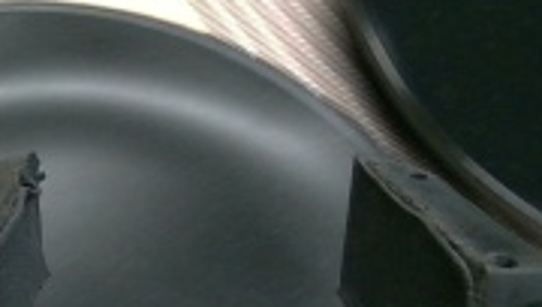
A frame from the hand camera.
Of point x=501, y=203 and point x=326, y=296, the shallower in depth is point x=326, y=296.
In the comparison between point x=137, y=109 and point x=389, y=179, the closer to the camera is point x=389, y=179.
Point x=447, y=112 appears at a camera distance of 0.288 m.
